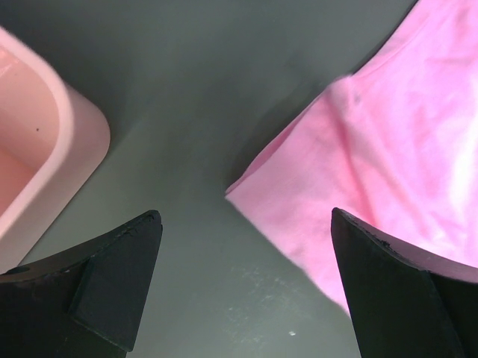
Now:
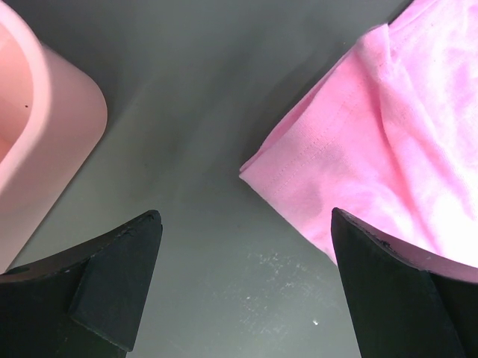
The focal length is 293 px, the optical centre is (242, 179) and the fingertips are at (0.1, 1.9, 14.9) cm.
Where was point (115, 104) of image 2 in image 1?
[118, 130]
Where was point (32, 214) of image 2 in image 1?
[40, 223]
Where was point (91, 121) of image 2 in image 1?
[97, 143]
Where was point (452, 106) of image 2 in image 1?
[412, 140]
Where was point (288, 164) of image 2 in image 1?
[268, 188]
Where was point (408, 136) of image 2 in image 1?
[371, 167]
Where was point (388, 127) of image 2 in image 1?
[355, 159]
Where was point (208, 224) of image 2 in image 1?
[196, 240]
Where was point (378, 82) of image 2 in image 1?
[344, 122]
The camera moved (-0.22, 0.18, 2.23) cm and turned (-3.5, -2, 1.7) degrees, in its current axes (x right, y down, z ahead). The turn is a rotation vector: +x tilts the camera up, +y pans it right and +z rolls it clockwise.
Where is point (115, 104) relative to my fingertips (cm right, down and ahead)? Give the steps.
Match in image 1: (118, 130)
Lens distortion: small
Corrected for the turn = (118, 130) rotated by (3.5, 2, -1.7) degrees = (127, 116)
Disparity in x = 127 − 115 = 12 px
Pixels from centre = 127 − 242 = -115 px
Depth = (focal length × move right − pixels from centre × move ahead) ÷ disparity = (293 × (-0.22) − (-115) × 2.23) ÷ 12 = (-64.46 − (-256.45)) ÷ 12 = 191.99 ÷ 12 = 16.0 cm
Right of the camera = (x − centre x) × depth ÷ focal length = (115 − 242) × 16.0 ÷ 293 = -6.9 cm
Down from the camera = (y − centre y) × depth ÷ focal length = (104 − 179) × 16.0 ÷ 293 = -4.1 cm
From the fingertips = (right, down, depth) − fingertips = (-6.9, -4.1, 16.0) − (0.1, 1.9, 14.9) = (-7.0, -6.0, 1.1) cm
Between the fingers? no
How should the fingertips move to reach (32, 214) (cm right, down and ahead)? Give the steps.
Match in image 1: (40, 223)
Lens distortion: small
Corrected for the turn = (40, 223) rotated by (3.5, 2, -1.7) degrees = (57, 210)
Disparity in x = 57 − 32 = 25 px
Pixels from centre = 57 − 242 = -185 px
Depth = (focal length × move right − pixels from centre × move ahead) ÷ disparity = (293 × (-0.22) − (-185) × 2.23) ÷ 25 = (-64.46 − (-412.55)) ÷ 25 = 348.09 ÷ 25 = 13.9 cm
Right of the camera = (x − centre x) × depth ÷ focal length = (32 − 242) × 13.9 ÷ 293 = -10.0 cm
Down from the camera = (y − centre y) × depth ÷ focal length = (214 − 179) × 13.9 ÷ 293 = 1.7 cm
From the fingertips = (right, down, depth) − fingertips = (-10.0, 1.7, 13.9) − (0.1, 1.9, 14.9) = (-10.1, -0.2, -1.0) cm
Between the fingers? no
